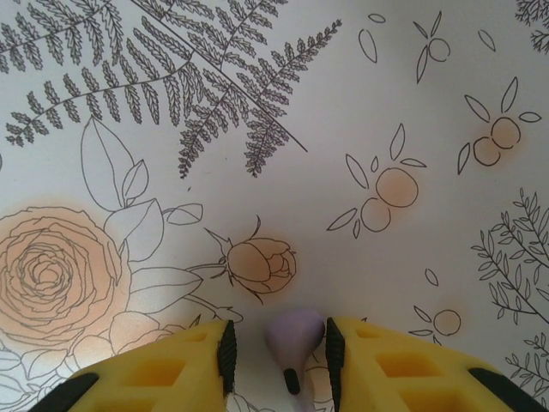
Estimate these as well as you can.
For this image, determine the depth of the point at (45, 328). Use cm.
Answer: 9.0 centimetres.
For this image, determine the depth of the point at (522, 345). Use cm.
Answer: 10.1 centimetres.
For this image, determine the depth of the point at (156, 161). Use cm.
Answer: 9.1 centimetres.
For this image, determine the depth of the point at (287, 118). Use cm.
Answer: 9.3 centimetres.
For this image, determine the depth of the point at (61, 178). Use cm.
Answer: 8.9 centimetres.
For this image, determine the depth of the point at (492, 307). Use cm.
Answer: 10.0 centimetres.
